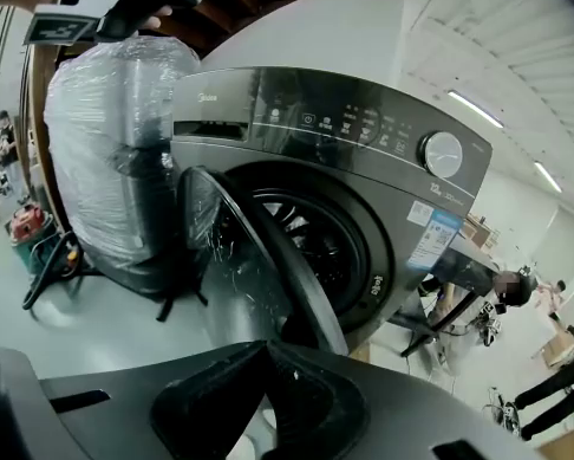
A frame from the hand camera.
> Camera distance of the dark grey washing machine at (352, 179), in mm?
265
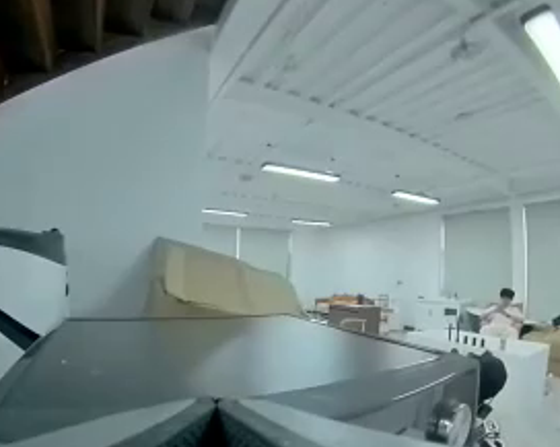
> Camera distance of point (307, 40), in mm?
2098
